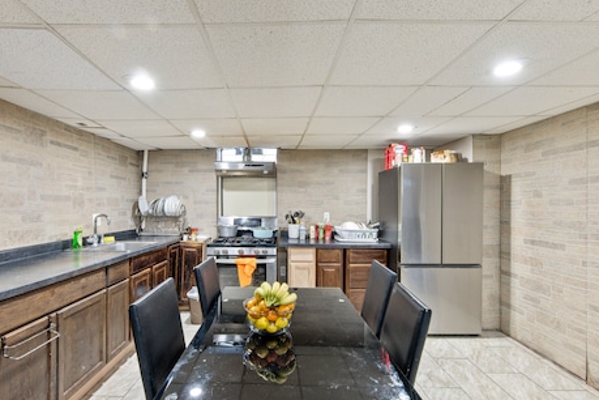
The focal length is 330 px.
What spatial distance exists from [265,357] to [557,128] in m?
3.23

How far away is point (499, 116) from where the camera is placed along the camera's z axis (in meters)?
3.02

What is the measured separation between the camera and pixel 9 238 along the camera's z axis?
238 centimetres

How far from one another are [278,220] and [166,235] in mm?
1576

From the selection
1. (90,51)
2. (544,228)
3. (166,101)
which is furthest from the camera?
(544,228)

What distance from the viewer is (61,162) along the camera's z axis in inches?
119

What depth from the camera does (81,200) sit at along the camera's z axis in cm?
329

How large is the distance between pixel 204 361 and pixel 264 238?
3258mm

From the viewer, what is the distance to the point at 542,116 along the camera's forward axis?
3.05 metres

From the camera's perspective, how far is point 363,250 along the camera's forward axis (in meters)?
3.95

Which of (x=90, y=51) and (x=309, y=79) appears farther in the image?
(x=309, y=79)

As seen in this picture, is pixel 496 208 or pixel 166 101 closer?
pixel 166 101

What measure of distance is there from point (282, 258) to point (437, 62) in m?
3.12

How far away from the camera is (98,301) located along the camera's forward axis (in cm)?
241

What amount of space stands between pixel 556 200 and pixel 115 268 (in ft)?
12.8

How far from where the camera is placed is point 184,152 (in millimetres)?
4655

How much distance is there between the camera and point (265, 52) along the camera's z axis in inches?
65.7

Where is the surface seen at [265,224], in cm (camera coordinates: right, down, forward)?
(-51, 35, 470)

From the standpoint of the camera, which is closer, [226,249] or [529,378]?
[529,378]

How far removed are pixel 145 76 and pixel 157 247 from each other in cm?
202

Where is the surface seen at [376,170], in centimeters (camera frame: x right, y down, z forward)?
(109, -42, 473)

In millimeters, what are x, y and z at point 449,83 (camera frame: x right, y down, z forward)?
(964, -759, 2160)

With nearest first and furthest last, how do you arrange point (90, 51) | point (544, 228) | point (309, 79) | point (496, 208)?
1. point (90, 51)
2. point (309, 79)
3. point (544, 228)
4. point (496, 208)
